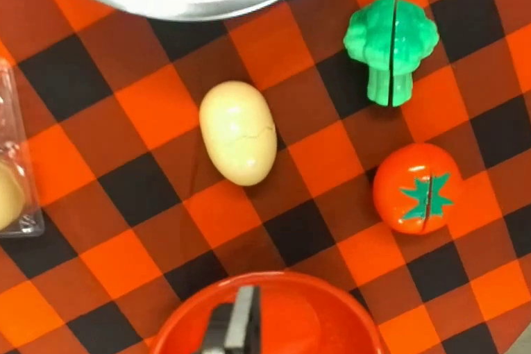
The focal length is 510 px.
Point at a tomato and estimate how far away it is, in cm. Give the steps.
Pixel: (417, 182)
Edges: (417, 144), (417, 233)
Apparent size = 233 - 144 = 89 px
Actual size ~ 5.8 cm
Distance = focal length * actual size / apparent size = 510 * 5.8 / 89 = 33.2 cm
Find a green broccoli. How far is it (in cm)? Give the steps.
Pixel: (393, 33)
Edges: (347, 30), (419, 65)
Apparent size = sqrt((419 - 347)**2 + (65 - 30)**2) = 80 px
Actual size ~ 4.6 cm
Distance = focal length * actual size / apparent size = 510 * 4.6 / 80 = 29.3 cm
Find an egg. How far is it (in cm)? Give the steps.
Pixel: (238, 130)
Edges: (222, 82), (256, 183)
Apparent size = sqrt((256 - 222)**2 + (183 - 82)**2) = 107 px
Actual size ~ 6.1 cm
Distance = focal length * actual size / apparent size = 510 * 6.1 / 107 = 29.1 cm
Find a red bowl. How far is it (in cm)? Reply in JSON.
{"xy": [321, 349], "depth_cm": 40.1}
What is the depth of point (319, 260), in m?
0.376
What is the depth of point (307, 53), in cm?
32.3
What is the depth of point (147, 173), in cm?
33.7
